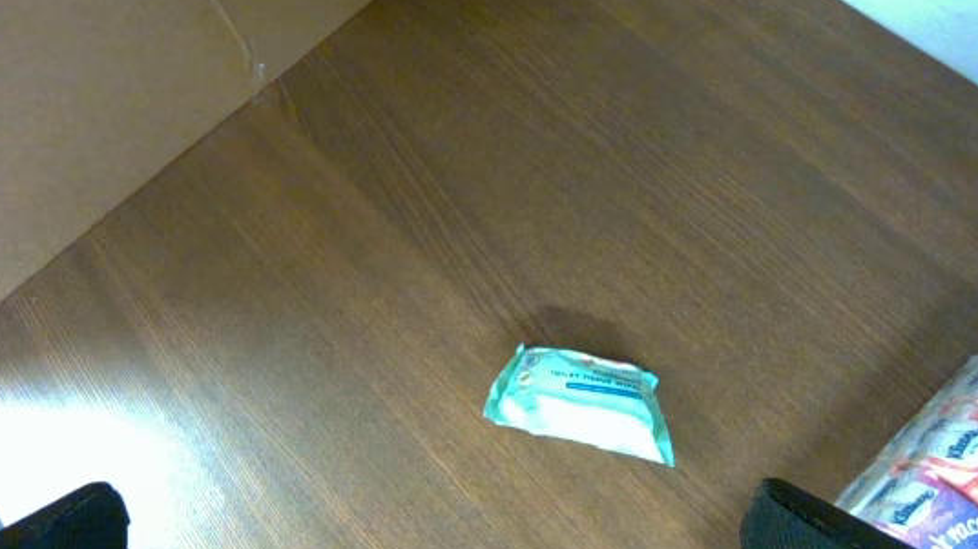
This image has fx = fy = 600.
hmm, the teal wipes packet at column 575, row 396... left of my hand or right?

right

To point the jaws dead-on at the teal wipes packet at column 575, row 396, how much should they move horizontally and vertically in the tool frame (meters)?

0.078 to the right, 0.153 down

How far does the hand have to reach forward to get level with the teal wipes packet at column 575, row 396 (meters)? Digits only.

0.254

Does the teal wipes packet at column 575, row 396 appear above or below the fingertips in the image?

above

